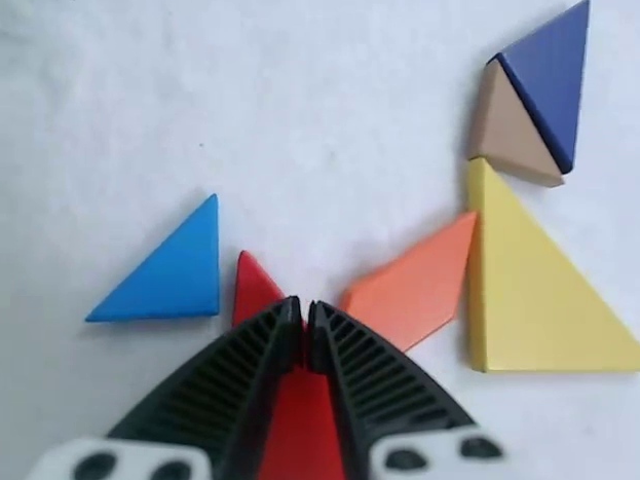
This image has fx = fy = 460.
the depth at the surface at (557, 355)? 14.3 cm
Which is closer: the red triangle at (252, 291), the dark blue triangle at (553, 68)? The red triangle
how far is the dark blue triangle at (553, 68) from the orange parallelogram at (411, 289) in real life 8.9 cm
